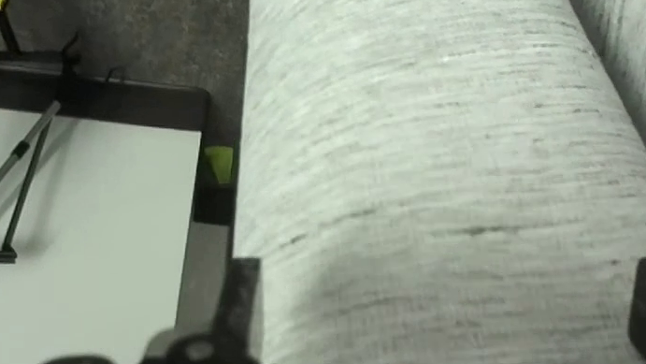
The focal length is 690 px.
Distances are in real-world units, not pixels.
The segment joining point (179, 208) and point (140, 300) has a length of 0.26m.
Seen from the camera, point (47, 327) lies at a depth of 1.40m.
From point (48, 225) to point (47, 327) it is 0.25m.
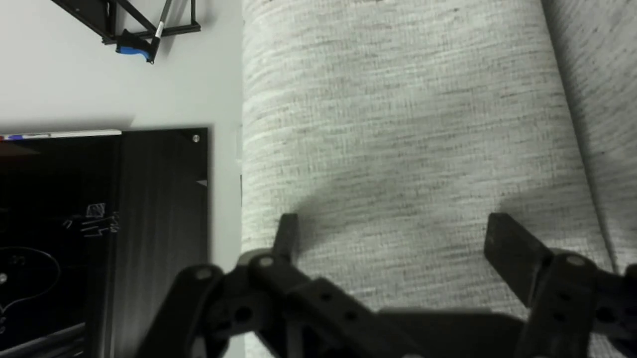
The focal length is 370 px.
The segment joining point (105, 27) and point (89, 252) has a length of 0.83m.
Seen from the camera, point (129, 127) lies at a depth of 1.36m.
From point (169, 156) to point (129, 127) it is 0.21m.
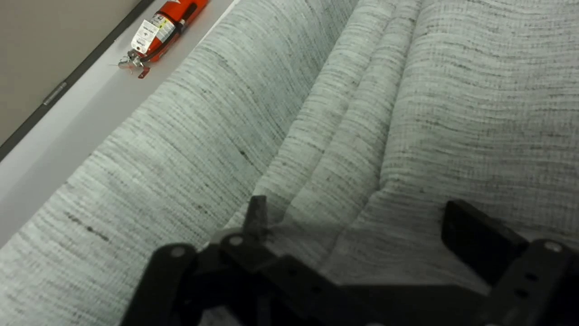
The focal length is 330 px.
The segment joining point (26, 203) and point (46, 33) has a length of 0.69m.
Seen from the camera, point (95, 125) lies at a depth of 1.44m.
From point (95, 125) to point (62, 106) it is 0.22m.
